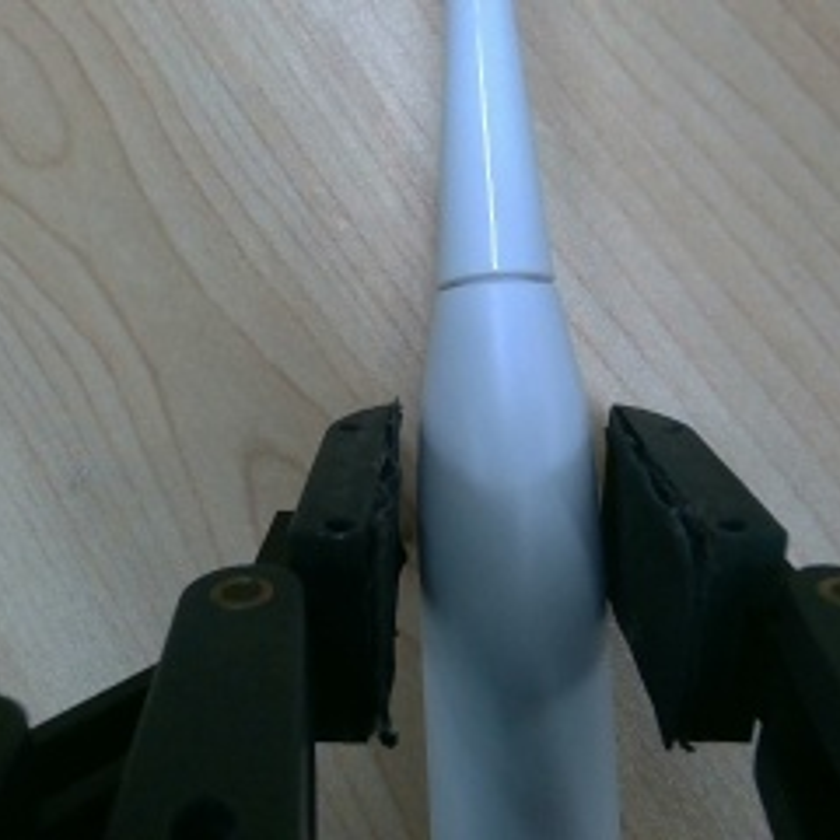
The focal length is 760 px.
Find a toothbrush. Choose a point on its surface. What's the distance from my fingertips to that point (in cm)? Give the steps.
Where the fingertips would meet: at (499, 478), depth ≈ 11.2 cm
Toothbrush: at (519, 733), depth ≈ 8.5 cm
Ahead = object depth − fingertip depth = 8.5 − 11.2 = -2.7 cm
Right of the fingertips ≈ 0.0 cm
Down from the fingertips ≈ 2.7 cm
Distance = √(ahead² + right² + down²) = √((-2.7)² + 0.0² + 2.7²) = 3.8 cm
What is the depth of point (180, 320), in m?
0.116
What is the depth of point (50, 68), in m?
0.117
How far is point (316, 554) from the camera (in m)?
0.072
